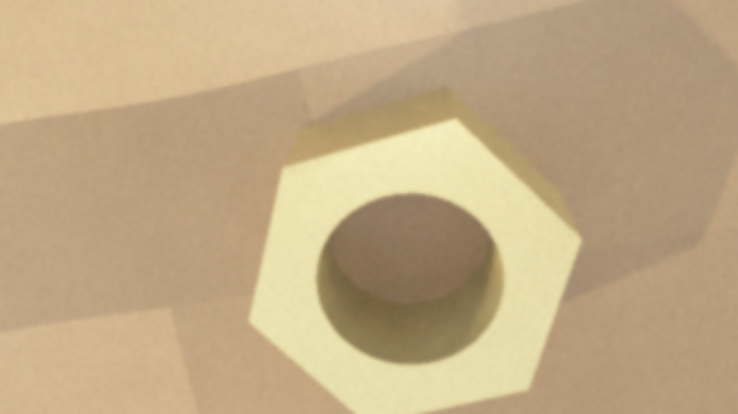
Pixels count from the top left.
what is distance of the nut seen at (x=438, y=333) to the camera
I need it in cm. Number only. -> 13.9
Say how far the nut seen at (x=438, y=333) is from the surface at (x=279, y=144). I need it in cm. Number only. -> 3.6
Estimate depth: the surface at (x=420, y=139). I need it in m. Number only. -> 0.122
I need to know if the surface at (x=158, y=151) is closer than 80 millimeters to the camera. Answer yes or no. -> No
